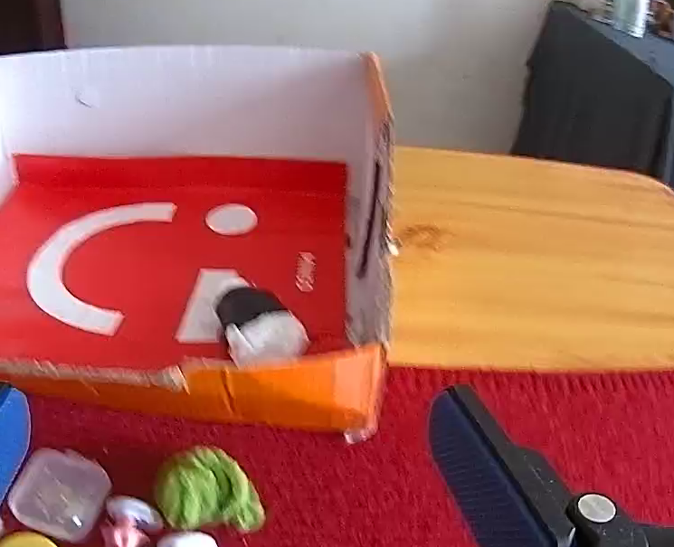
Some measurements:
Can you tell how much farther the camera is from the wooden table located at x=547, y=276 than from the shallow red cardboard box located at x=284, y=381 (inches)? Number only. 6.1
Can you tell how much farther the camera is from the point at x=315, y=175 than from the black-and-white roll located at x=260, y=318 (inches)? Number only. 5.2
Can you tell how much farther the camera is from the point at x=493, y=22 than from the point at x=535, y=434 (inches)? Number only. 40.1
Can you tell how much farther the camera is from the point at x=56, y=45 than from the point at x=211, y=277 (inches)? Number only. 29.3
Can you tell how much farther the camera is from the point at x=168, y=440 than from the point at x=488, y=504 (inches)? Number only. 5.5
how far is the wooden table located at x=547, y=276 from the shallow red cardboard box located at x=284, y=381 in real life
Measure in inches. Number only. 8.9
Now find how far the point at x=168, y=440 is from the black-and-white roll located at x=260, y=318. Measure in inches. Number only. 2.7
